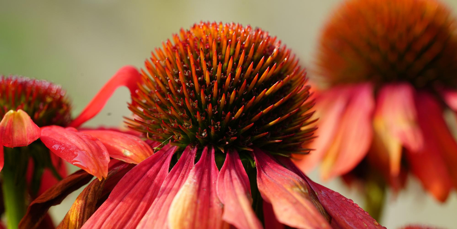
Does the width of the drooping petal @ column 351, row 134 exceed 2 centimetres? Return a boolean. Answer: False
Judging by the image, how wide do you think the spiky disc floret @ column 224, row 91 is, in cm? Round it. Just the number. Answer: 3
What's the camera depth reading for the drooping petal @ column 351, row 134, in cm? Round it. Just the number. Answer: 15
Given the red petal @ column 434, row 149 and the spiky disc floret @ column 224, row 91, return the one farther from the camera. Answer: red petal
How distant is the drooping petal @ column 351, row 134 from the red petal @ column 434, row 149, in cm? Round it. Just the number. Answer: 2
